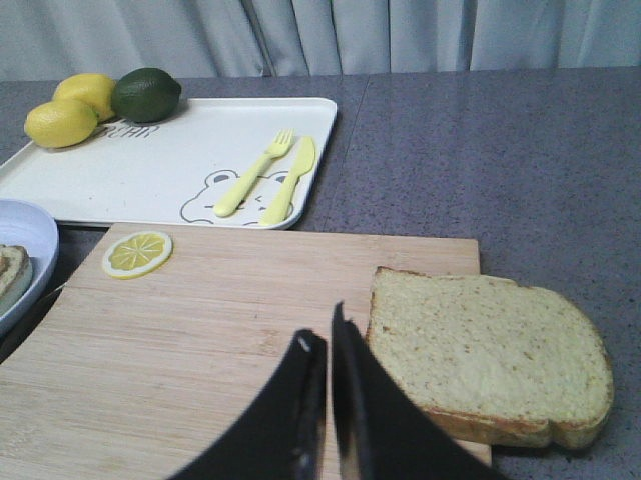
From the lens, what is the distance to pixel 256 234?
43.1 cm

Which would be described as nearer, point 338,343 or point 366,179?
point 338,343

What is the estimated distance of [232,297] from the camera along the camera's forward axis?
377 mm

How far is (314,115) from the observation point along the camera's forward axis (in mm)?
622

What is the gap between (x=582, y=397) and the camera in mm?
270

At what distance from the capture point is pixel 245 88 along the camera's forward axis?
0.72 m

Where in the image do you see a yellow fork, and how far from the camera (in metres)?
[251,175], 0.516 metres

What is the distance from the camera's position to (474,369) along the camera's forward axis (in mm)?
289

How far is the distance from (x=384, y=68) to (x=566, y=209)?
36.6 cm

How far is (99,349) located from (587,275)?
0.36m

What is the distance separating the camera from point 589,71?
64.1 cm

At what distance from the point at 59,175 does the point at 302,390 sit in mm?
577

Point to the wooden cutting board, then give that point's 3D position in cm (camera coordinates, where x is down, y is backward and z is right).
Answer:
(200, 349), at (8.4, -34.3, -8.1)

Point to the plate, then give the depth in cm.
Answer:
[150, 165], 56.9 cm

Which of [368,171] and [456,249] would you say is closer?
[456,249]

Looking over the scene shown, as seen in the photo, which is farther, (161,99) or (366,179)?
(161,99)

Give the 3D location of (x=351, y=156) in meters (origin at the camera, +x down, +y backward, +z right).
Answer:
(-0.080, -0.548, 0.037)

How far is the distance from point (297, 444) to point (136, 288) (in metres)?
0.36

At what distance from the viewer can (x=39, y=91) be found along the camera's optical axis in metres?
0.79

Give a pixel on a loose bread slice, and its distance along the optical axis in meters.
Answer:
[486, 355], 0.295 meters

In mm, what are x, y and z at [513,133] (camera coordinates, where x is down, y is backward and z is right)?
(-105, -547, 216)
